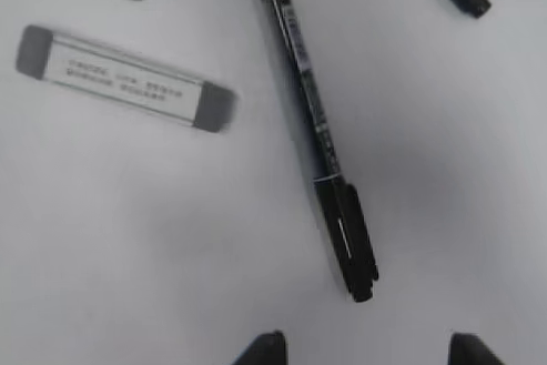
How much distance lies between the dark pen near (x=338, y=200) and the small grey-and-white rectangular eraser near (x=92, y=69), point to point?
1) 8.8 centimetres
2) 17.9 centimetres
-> 1
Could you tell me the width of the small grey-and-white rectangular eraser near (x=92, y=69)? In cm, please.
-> 1.5 centimetres
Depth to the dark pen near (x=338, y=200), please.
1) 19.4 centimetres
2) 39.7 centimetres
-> 1
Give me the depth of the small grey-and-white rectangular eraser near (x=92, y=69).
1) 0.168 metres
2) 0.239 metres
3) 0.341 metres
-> 1
